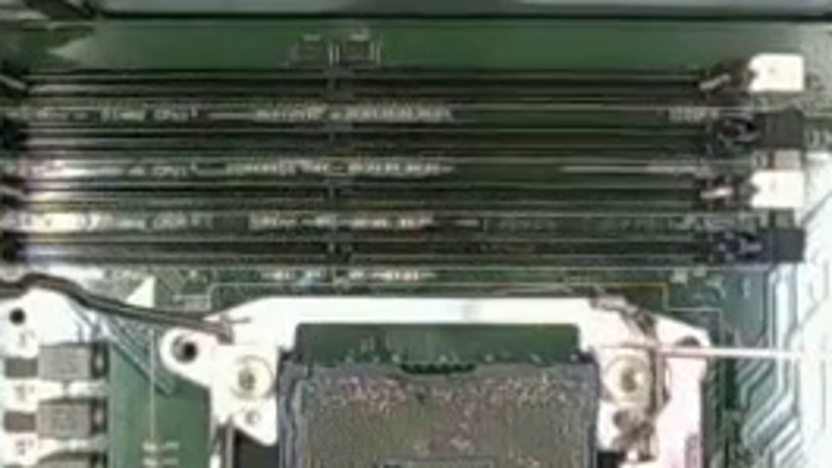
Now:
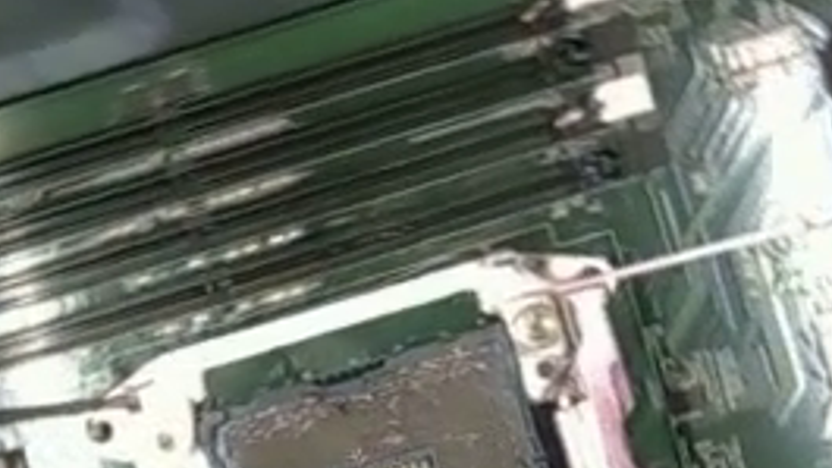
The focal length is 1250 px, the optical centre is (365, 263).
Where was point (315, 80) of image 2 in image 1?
[488, 83]
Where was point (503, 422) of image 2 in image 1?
[568, 458]
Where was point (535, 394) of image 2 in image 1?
[605, 440]
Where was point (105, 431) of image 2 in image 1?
[190, 352]
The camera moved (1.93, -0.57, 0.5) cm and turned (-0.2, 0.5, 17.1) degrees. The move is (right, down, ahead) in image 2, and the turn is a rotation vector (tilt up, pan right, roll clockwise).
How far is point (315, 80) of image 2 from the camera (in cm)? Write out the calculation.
Match in image 1: (488, 83)
Lens distortion: small
With the camera's turn undone = (488, 83) rotated by (0.2, -0.5, -17.1) degrees = (418, 52)
Shift in x = 418 - 315 = 103 px
Pixels from centre = 418 - 365 = 53 px
Depth = (focal length · move right - pixels from centre · move ahead) / shift = (1250 · 1.93 - 53 · 0.5) / 103 = (2412.5 - 26.5) / 103 = 2386 / 103 = 23.2 cm
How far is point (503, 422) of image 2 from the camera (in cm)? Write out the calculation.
Match in image 1: (568, 458)
Lens distortion: small
With the camera's turn undone = (568, 458) rotated by (0.2, -0.5, -17.1) degrees = (604, 387)
Shift in x = 604 - 503 = 101 px
Pixels from centre = 604 - 365 = 239 px
Depth = (focal length · move right - pixels from centre · move ahead) / shift = (1250 · 1.93 - 239 · 0.5) / 101 = (2412.5 - 119.5) / 101 = 2293 / 101 = 22.7 cm
